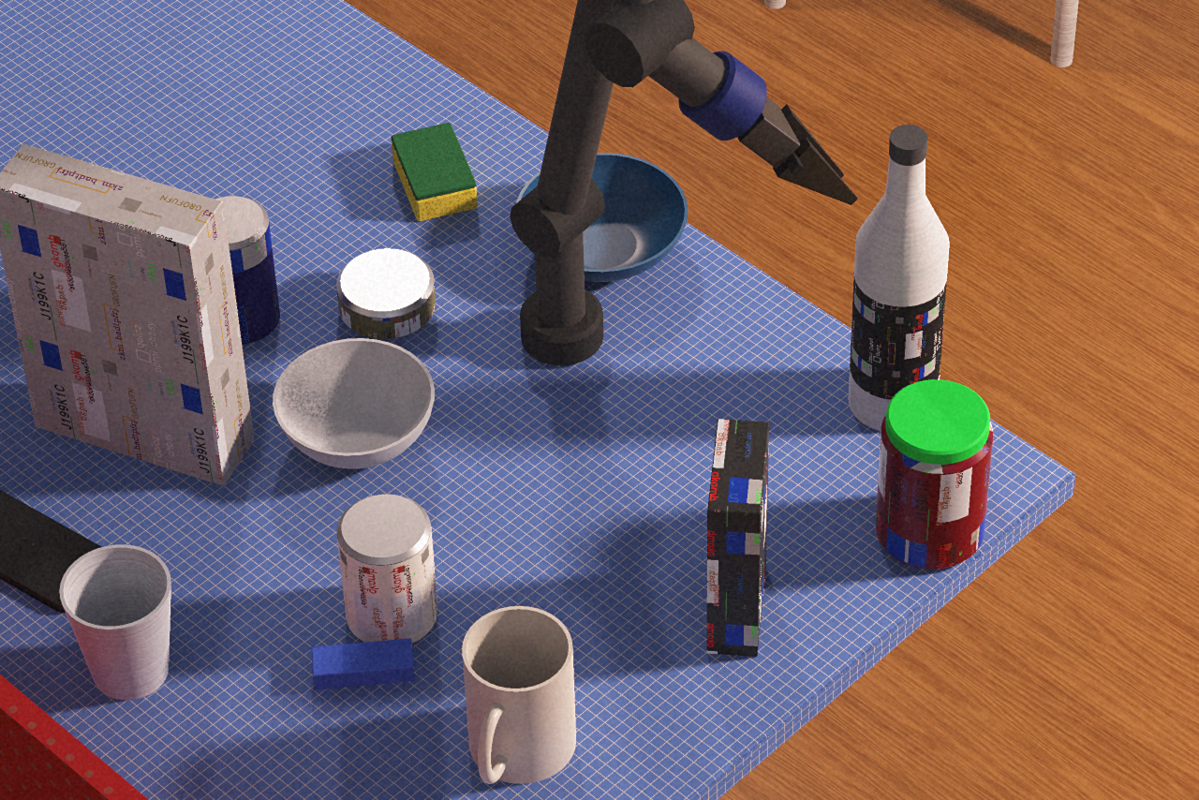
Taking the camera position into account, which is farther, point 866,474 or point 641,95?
point 641,95

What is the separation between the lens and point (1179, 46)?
14.801ft

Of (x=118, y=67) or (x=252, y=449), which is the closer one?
(x=252, y=449)

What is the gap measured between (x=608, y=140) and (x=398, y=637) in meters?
1.682

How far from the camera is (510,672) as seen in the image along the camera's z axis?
2761 millimetres

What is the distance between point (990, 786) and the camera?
3707 millimetres

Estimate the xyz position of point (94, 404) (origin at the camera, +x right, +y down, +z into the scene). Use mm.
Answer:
(-421, 4, 2947)

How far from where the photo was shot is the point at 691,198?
433.4 centimetres

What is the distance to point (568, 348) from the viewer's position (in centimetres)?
302.3

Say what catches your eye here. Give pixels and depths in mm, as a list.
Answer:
- cup (121,617): 2818 mm
- jar (934,474): 2786 mm

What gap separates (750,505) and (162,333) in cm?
50.6

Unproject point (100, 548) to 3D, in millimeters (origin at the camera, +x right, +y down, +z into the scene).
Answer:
(-391, 116, 2772)

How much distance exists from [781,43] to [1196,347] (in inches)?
28.46

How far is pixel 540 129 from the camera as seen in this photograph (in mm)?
3251

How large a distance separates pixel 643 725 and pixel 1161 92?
1.921 m

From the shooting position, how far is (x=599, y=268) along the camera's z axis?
3118 millimetres

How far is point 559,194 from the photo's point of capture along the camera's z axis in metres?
2.904

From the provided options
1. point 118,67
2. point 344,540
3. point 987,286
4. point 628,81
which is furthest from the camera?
point 987,286
